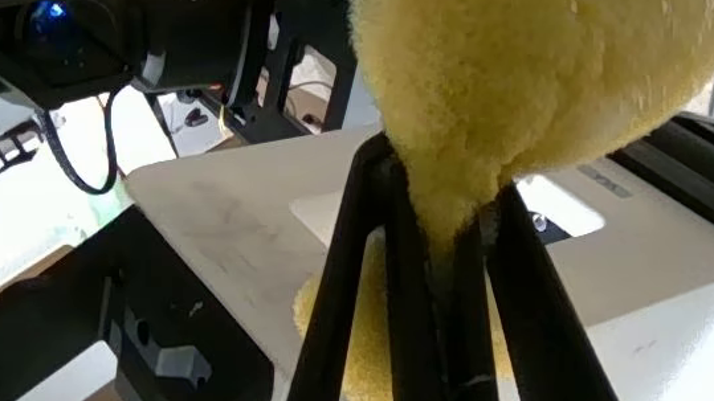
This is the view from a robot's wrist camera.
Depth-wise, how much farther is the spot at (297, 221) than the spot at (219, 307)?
Roughly 0.049 meters
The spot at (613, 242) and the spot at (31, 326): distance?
Roughly 0.234 meters
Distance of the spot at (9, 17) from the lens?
Roughly 0.524 meters
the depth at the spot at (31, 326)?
Roughly 0.288 meters
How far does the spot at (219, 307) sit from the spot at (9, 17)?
Roughly 0.344 meters
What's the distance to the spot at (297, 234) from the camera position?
Roughly 0.307 meters
